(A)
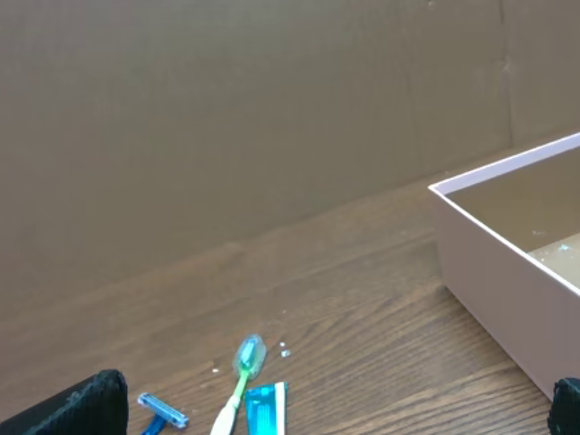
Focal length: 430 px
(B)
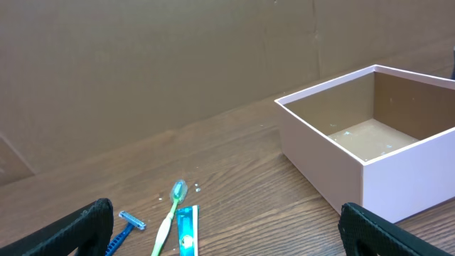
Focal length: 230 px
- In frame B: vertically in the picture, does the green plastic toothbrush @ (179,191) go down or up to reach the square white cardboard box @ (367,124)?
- up
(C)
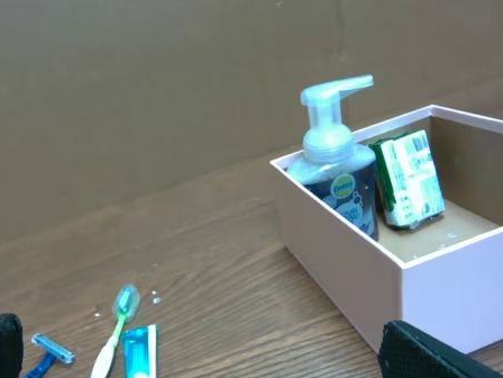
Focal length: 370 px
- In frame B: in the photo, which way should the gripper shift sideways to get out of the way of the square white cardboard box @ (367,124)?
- left
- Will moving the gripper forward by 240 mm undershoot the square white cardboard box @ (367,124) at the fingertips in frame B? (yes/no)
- yes
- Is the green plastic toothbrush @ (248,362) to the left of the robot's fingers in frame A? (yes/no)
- yes
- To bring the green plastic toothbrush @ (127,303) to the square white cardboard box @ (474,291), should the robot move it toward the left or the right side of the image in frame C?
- right
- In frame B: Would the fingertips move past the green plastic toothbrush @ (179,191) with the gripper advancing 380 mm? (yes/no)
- yes
